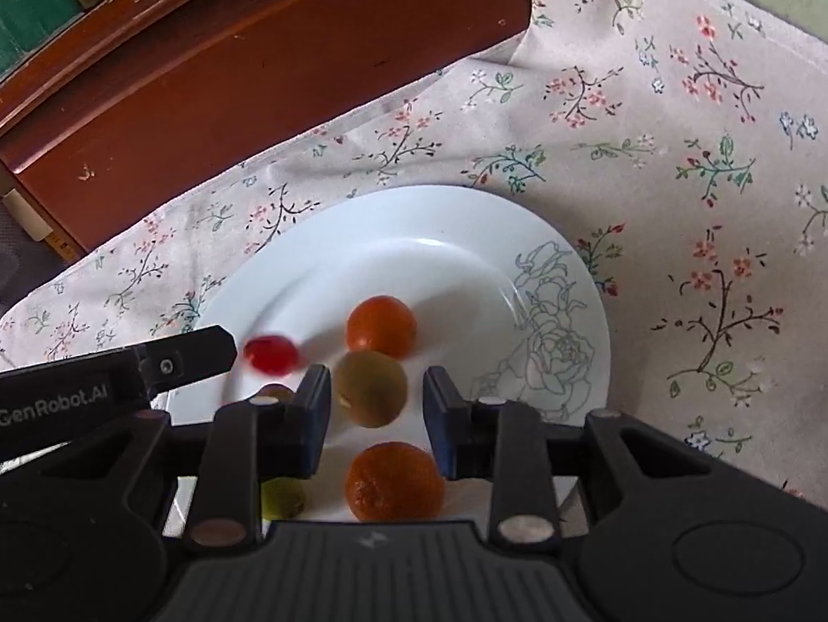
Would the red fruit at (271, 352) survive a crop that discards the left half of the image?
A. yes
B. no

B

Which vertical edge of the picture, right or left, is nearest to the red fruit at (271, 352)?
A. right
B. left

B

